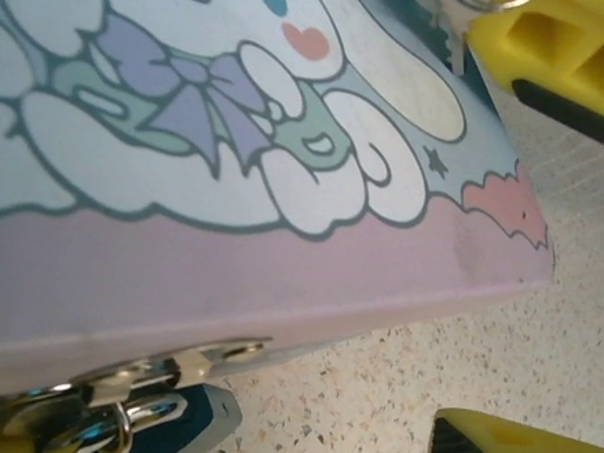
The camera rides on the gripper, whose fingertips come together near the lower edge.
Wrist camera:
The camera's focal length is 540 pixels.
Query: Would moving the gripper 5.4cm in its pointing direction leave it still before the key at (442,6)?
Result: No.
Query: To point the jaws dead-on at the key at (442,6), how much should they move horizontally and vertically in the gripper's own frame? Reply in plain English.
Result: In the tool frame, pointing the fingers straight at the key at (442,6) calls for a shift of 3.2cm to the right and 6.7cm up.
